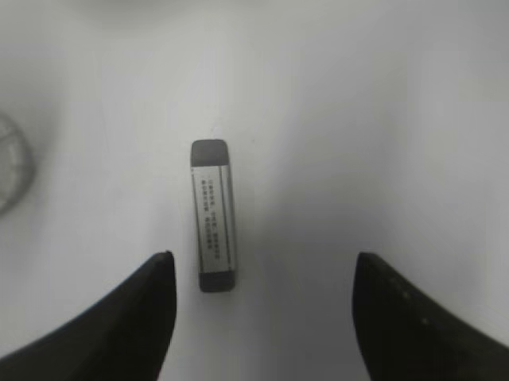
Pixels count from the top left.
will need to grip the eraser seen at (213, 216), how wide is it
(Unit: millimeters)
17 mm
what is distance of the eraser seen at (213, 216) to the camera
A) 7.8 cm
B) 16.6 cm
B) 16.6 cm
